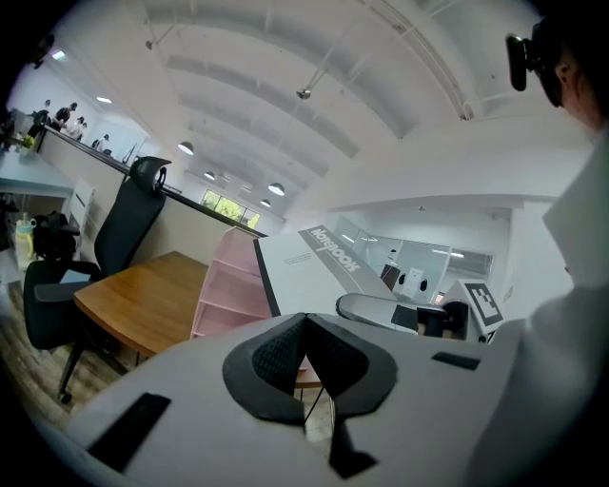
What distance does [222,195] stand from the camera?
5838 mm

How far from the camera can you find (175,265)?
0.52 meters

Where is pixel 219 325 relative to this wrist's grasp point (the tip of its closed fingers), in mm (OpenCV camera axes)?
(-180, 112, 128)

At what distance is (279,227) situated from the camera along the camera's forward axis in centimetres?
680.5

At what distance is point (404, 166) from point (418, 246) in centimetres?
212.7

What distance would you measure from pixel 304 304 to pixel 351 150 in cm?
390.4

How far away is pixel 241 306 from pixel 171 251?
0.71 m

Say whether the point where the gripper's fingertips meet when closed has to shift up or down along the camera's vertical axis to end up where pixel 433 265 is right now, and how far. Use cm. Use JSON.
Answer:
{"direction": "down", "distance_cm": 44.6}

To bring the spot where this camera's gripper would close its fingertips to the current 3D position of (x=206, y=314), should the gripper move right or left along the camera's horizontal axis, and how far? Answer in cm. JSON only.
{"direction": "left", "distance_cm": 19.6}

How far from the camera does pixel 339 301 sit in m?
0.14

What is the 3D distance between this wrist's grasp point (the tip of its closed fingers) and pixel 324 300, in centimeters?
4.5

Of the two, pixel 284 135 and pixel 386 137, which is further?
pixel 284 135

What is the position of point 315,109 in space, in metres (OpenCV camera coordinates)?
(0.198, -2.726, 2.316)

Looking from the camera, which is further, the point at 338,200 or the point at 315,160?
the point at 315,160

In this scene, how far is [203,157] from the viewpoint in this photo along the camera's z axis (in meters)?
4.47

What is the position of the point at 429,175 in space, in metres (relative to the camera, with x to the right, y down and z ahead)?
(1.530, -0.834, 1.354)

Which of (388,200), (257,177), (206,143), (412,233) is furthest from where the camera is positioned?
(257,177)

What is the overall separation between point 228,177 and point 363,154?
5449mm

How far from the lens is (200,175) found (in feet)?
17.28

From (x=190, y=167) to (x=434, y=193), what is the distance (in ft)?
26.07

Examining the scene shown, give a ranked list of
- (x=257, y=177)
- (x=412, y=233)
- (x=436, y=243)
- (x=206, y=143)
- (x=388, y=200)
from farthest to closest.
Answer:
1. (x=257, y=177)
2. (x=206, y=143)
3. (x=412, y=233)
4. (x=436, y=243)
5. (x=388, y=200)

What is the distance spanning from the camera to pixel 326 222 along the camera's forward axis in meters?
3.85

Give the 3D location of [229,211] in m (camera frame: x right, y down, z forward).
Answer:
(-3.455, -1.423, 6.030)

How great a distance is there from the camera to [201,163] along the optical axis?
468.5 centimetres

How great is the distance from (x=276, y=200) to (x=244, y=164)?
220.8 centimetres

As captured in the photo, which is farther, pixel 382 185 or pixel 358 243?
pixel 358 243

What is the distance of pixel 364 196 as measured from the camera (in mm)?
2403
